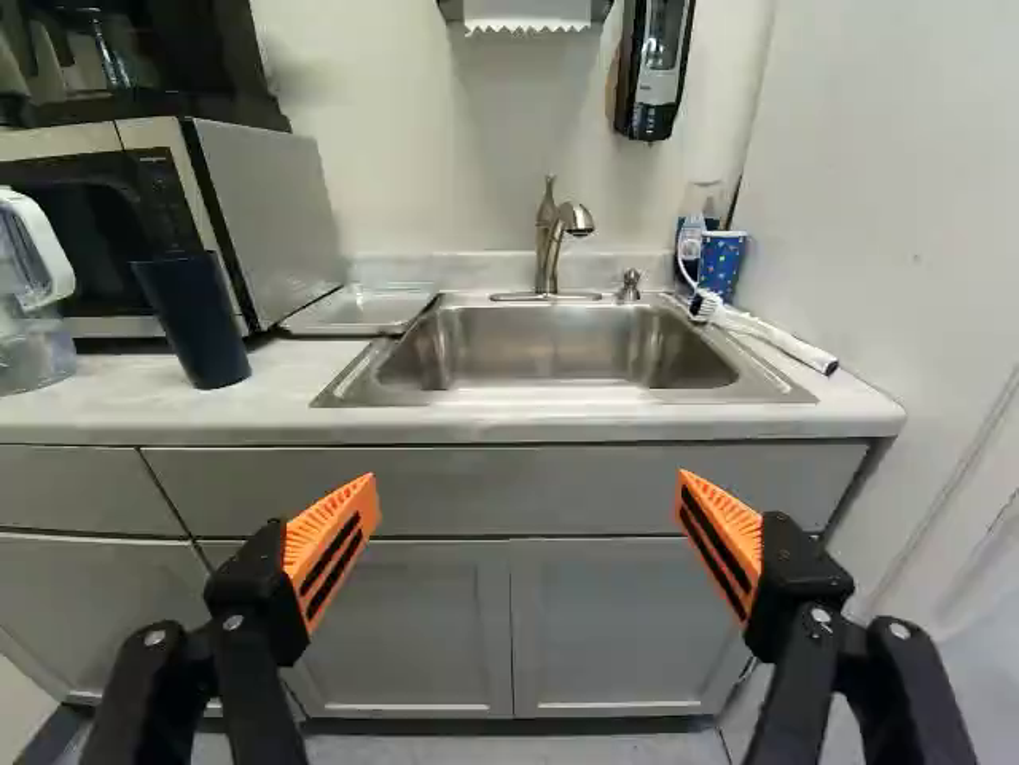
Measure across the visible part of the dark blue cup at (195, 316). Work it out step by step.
Physical size ≈ 8.0 cm
Edge pixels: (165, 332), (230, 299)
Apparent size = √((230 - 165)² + (332 - 299)²) = 73 px
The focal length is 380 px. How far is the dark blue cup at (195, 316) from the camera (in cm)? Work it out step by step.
Depth = focal length × physical size / apparent size = 380 × 8.0 / 73 = 41.6 cm
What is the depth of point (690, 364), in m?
0.64
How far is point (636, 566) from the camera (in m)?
0.51
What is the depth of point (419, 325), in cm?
69.3
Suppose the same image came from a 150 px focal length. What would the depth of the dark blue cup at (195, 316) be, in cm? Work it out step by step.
Depth = focal length × physical size / apparent size = 150 × 8.0 / 73 = 16.4 cm
